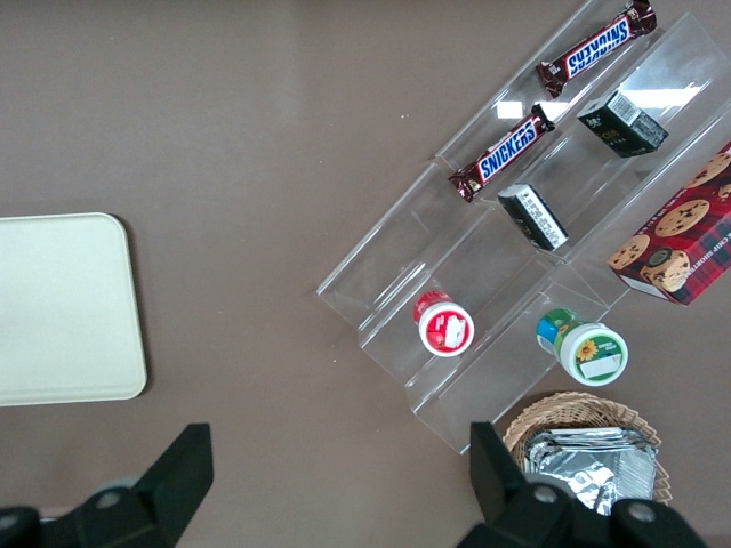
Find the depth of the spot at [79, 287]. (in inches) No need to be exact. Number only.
24
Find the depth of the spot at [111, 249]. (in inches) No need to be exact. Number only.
24
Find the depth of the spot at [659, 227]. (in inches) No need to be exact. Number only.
17
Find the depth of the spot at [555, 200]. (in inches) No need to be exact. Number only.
23
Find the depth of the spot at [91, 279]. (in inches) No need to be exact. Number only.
24
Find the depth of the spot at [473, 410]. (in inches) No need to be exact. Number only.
22
